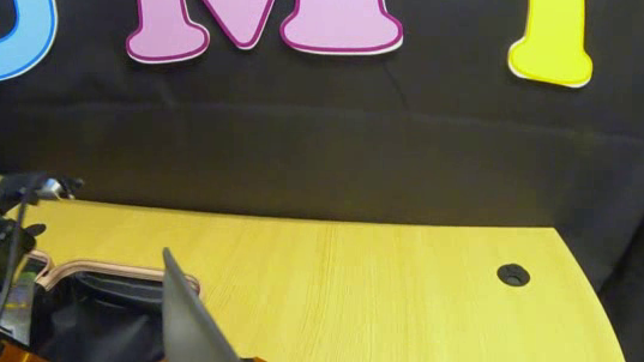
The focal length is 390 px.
Which object lies further away from the lens, the point at <477, 356> or the point at <338, 299>?

The point at <338, 299>

How far does the point at <55, 217> lie from the point of view of this shot (inches)?

~25.5 inches

Estimate how far from the lens the point at <383, 187> is. [inches]

~24.1 inches

I'd like to know the distance between the point at <55, 217> and the point at <428, 324>. [inches]

~28.5 inches

what depth is the point at <431, 11> at
[inches]

~17.4 inches

